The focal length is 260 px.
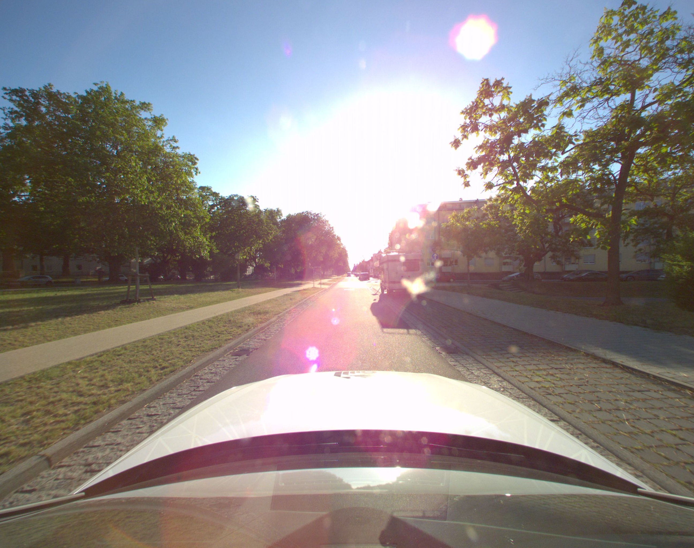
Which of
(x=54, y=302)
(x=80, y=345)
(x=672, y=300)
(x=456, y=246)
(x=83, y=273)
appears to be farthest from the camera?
(x=83, y=273)

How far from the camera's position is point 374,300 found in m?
14.3

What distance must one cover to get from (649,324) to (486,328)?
3.58m

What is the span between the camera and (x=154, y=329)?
6.64m

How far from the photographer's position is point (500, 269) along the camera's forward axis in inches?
1946

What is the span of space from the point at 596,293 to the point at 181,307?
97.8ft

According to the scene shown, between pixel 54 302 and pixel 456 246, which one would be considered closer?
pixel 54 302

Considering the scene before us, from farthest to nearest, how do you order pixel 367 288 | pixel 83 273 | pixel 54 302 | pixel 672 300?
pixel 83 273 → pixel 367 288 → pixel 54 302 → pixel 672 300

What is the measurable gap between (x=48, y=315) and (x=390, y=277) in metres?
13.7

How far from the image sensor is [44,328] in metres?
6.29

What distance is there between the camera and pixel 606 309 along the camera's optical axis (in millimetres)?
7886

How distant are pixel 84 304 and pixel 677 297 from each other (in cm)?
2203

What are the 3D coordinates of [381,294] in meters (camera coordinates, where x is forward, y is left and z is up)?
(19.00, -2.16, -1.56)

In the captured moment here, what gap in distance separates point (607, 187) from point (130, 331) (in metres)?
15.0

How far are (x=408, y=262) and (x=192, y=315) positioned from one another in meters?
11.1

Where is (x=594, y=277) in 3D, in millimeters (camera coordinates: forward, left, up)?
(29468, -27520, -534)

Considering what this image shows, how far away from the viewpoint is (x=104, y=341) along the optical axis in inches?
217

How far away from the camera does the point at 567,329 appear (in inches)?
246

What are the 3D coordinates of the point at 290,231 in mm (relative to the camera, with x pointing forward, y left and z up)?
(43646, 10261, 6867)

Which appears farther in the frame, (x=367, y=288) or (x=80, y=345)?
(x=367, y=288)

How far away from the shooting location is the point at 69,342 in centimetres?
530

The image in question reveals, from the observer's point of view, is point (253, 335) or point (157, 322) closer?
point (253, 335)

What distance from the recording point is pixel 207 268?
40.0m
